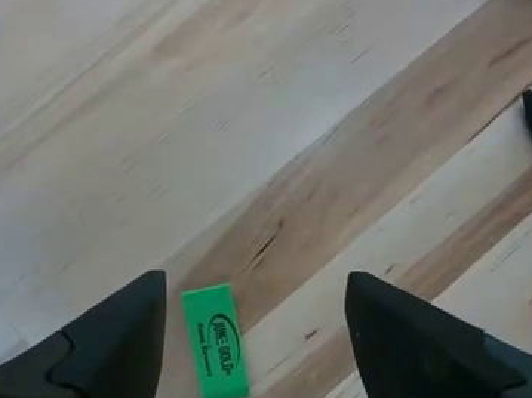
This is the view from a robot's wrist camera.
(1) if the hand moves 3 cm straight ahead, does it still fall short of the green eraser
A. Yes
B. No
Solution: A
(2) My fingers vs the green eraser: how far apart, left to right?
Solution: 1.3 cm to the left
